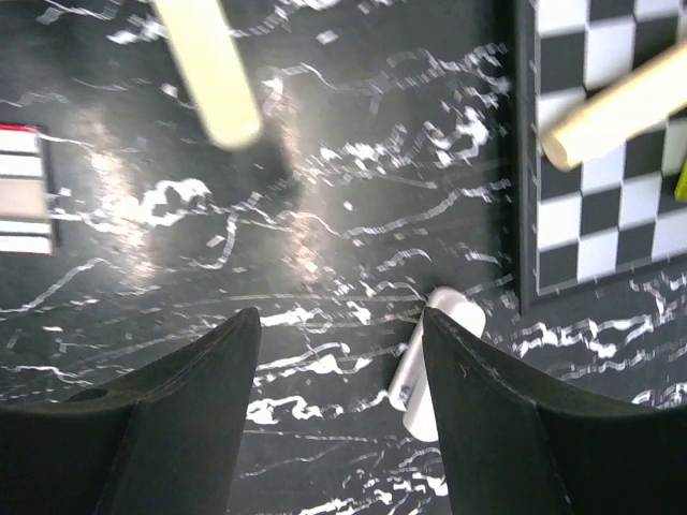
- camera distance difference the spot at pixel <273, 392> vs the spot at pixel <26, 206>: 3 in
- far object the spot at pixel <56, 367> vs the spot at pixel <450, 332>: the spot at pixel <56, 367>
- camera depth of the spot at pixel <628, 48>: 11 in
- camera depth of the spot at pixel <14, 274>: 10 in
